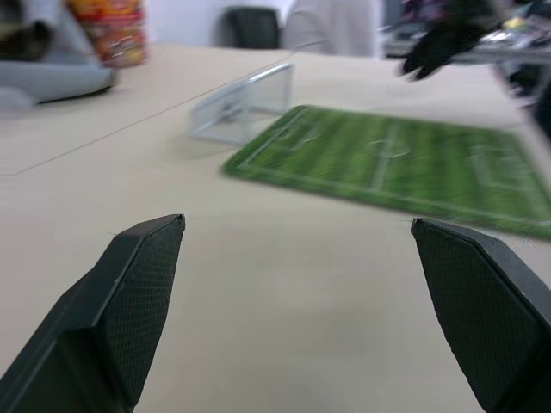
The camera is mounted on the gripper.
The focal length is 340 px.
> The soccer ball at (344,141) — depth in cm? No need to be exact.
I can't see the soccer ball here.
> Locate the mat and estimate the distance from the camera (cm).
(387,158), 28 cm
